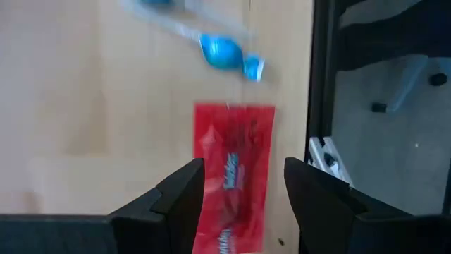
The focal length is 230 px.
Query: Is the robot's tool lined up with the blue-wrapped lollipop at (229, 52), allowing 3 cm of error?
Result: no
Query: Sideways, where's the flat red-pink candy packet at (232, 177) compared to the fingertips? I need it in cm.
Result: left: 0.6 cm
